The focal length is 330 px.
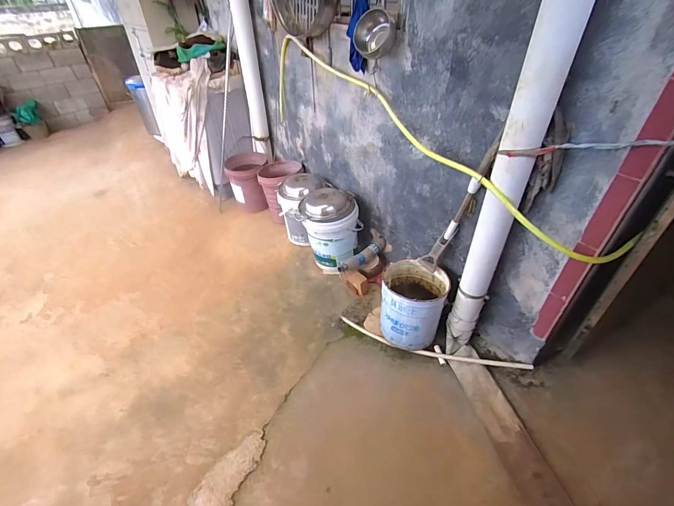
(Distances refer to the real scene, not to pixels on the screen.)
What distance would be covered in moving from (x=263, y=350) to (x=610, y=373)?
165.6 cm

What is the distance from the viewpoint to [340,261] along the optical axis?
6.301ft

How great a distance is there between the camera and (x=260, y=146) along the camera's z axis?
96.70 inches

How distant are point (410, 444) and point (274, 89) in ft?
6.872

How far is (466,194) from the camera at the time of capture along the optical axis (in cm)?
131.6

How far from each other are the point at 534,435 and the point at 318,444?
92.5 centimetres

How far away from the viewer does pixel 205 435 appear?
1.373 m

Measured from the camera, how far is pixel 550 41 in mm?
786

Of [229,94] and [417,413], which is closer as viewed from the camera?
[417,413]

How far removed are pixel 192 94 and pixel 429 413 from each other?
2.264 m

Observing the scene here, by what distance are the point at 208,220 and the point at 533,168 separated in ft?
7.145

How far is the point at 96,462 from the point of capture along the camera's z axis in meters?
1.329

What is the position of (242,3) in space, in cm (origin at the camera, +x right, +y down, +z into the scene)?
(-53.9, -142.6, 190.2)

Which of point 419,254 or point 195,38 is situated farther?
point 195,38

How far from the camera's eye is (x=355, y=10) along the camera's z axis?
4.409ft

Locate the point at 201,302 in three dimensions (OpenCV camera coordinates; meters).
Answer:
(-0.778, 0.285, 1.919)

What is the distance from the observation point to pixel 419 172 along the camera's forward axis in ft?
4.887

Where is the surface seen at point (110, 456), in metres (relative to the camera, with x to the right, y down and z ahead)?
(-0.912, 0.820, 1.342)

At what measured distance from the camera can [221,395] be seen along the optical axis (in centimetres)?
149.0

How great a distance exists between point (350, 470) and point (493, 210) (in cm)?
106.8

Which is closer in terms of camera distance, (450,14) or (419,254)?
(450,14)

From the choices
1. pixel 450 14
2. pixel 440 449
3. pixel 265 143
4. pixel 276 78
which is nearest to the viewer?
pixel 450 14

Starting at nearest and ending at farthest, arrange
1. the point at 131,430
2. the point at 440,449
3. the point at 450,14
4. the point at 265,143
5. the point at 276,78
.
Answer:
the point at 450,14 → the point at 440,449 → the point at 131,430 → the point at 276,78 → the point at 265,143
